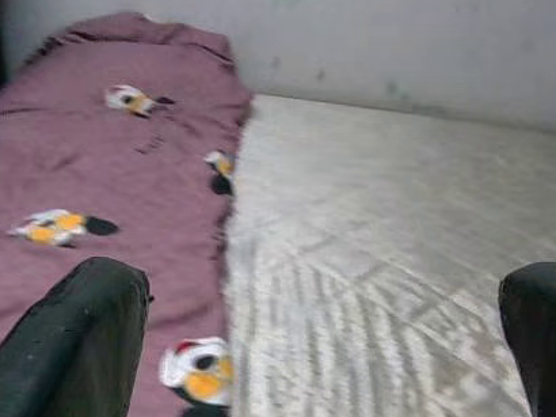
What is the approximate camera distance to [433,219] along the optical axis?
0.93 metres

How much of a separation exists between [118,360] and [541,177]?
48.38 inches

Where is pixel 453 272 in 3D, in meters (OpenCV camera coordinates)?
(0.256, 0.094, 0.795)

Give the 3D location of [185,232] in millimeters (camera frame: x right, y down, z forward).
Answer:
(-127, 34, 752)

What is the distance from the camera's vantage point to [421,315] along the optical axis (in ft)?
2.28

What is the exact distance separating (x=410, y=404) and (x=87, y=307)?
549 mm

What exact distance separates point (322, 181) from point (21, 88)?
0.61 metres

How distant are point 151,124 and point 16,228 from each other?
39.8 centimetres

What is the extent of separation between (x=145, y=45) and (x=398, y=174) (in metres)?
0.63

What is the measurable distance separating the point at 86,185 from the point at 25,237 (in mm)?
156

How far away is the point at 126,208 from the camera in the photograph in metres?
0.80

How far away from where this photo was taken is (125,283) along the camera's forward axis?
85 millimetres

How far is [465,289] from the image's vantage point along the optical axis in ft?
2.49

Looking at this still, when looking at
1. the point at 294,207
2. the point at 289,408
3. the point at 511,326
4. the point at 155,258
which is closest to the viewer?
the point at 511,326

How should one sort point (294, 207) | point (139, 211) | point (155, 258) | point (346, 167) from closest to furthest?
point (155, 258) → point (139, 211) → point (294, 207) → point (346, 167)

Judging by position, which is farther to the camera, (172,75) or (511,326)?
(172,75)

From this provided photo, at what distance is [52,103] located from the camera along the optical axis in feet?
3.44

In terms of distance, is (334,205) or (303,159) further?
(303,159)

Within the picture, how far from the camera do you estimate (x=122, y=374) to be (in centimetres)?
8.9

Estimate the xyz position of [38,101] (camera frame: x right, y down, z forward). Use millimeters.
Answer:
(-446, -198, 1044)

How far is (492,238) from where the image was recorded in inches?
35.43

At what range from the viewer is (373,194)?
38.71 inches

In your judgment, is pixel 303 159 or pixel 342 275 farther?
pixel 303 159
